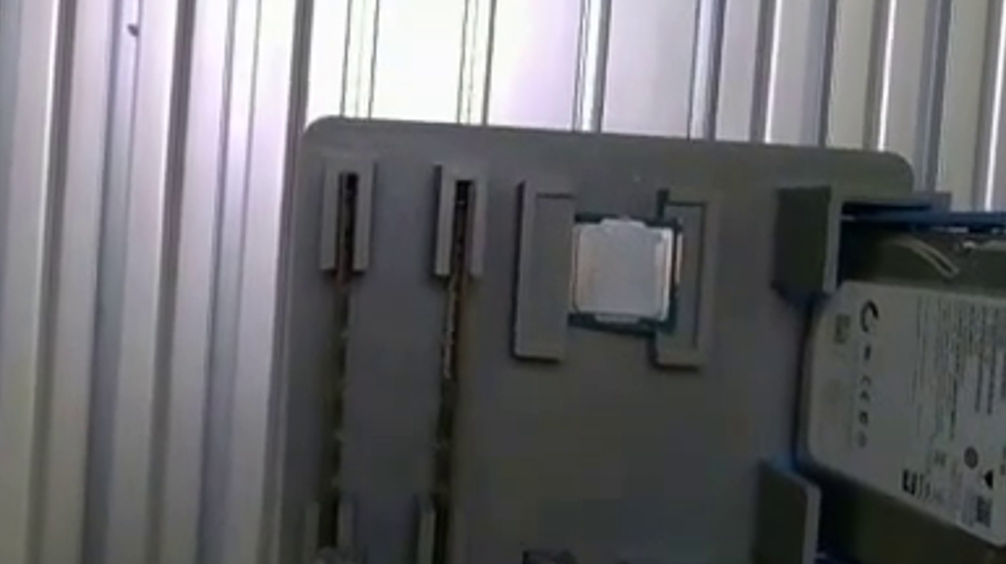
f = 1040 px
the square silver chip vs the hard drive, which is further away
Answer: The square silver chip
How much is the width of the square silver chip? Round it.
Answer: Roughly 0.03 meters
